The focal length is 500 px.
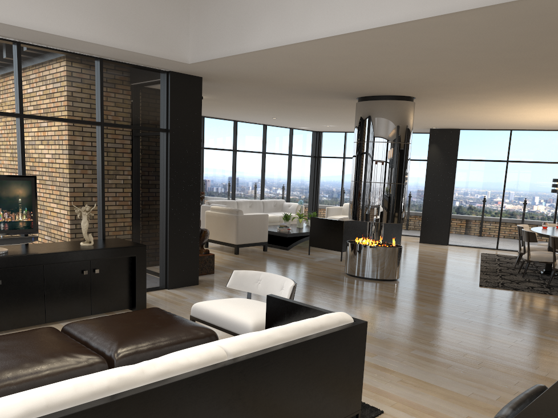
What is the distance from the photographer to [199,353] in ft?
7.07

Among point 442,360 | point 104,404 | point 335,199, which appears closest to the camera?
point 104,404

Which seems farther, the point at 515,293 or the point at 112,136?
the point at 515,293

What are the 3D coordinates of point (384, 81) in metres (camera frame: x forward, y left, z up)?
(6.37, -1.29, 1.56)

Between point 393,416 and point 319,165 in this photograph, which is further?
point 319,165

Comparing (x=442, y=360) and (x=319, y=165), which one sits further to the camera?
(x=319, y=165)

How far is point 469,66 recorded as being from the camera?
210 inches

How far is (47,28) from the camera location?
15.5ft

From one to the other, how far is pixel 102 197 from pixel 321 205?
30.8 feet

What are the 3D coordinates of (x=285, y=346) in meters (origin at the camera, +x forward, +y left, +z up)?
(2.43, -0.03, -0.68)

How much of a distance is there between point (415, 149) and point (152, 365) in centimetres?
1246

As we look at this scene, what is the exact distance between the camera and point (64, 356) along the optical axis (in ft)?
9.45

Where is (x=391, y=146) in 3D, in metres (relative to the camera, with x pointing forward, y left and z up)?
(7.48, -1.64, 0.91)

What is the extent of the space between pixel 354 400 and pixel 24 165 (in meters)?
4.14

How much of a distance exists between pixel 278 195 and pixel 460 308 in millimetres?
7943

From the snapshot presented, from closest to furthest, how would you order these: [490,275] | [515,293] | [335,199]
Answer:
[515,293], [490,275], [335,199]

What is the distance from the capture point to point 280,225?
413 inches

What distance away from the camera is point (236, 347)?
2283mm

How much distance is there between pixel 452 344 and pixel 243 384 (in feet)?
10.6

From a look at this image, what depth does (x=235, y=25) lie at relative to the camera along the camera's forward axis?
5266mm

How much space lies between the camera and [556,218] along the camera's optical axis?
1126 cm

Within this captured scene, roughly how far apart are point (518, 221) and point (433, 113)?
4076 millimetres

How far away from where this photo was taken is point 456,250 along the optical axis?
1141cm
